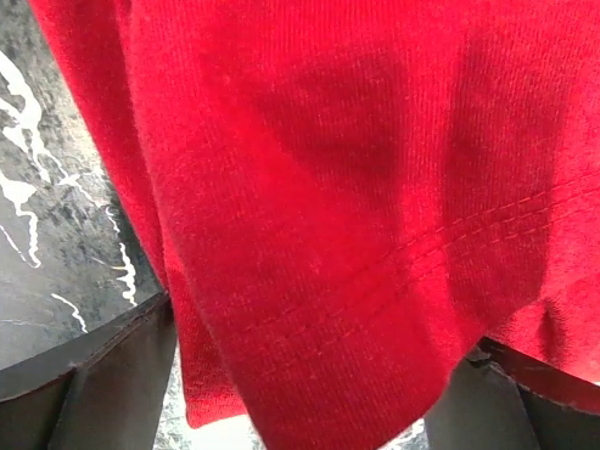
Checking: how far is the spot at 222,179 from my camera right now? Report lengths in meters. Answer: Somewhere near 0.093 m.
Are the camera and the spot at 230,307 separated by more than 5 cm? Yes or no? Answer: yes
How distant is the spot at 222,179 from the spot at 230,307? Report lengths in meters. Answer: It's about 0.025 m.
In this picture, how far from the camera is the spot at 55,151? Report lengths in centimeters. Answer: Around 12.4 cm.
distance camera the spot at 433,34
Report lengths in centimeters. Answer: The depth is 9.7 cm.
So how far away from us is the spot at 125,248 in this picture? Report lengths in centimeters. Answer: It's 14.0 cm away.
